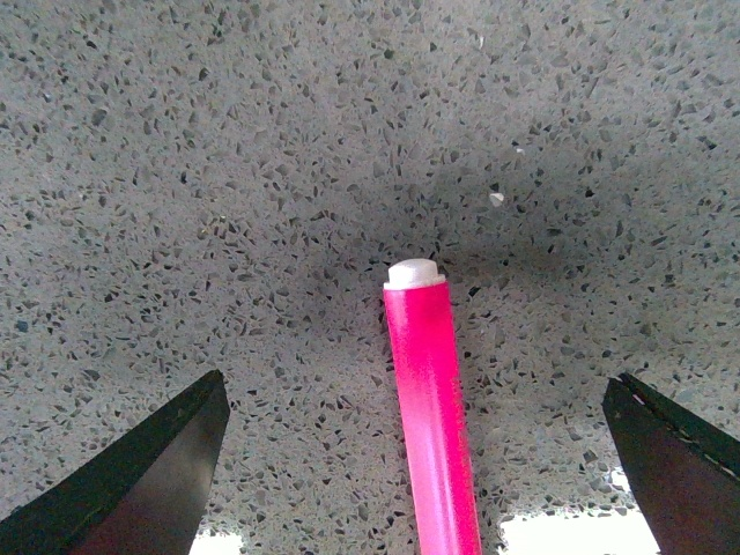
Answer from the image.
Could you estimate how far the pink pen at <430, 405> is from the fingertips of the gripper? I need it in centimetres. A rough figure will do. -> Around 1 cm, I'd say.
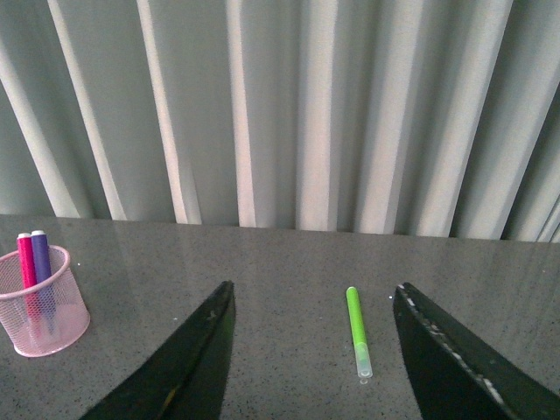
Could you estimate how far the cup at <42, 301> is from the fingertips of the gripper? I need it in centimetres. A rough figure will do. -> Around 38 cm, I'd say.
